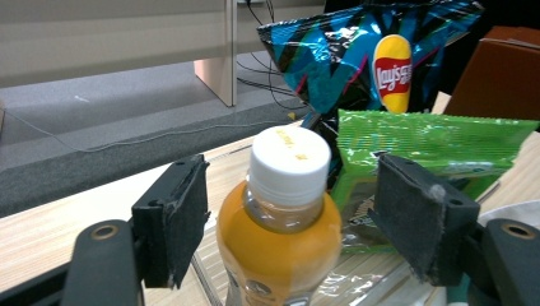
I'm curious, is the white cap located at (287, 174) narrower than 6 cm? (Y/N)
Y
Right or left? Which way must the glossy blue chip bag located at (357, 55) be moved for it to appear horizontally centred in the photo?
left
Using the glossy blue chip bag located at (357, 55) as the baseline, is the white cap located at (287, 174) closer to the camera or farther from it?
closer
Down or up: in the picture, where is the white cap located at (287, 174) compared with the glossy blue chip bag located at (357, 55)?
down
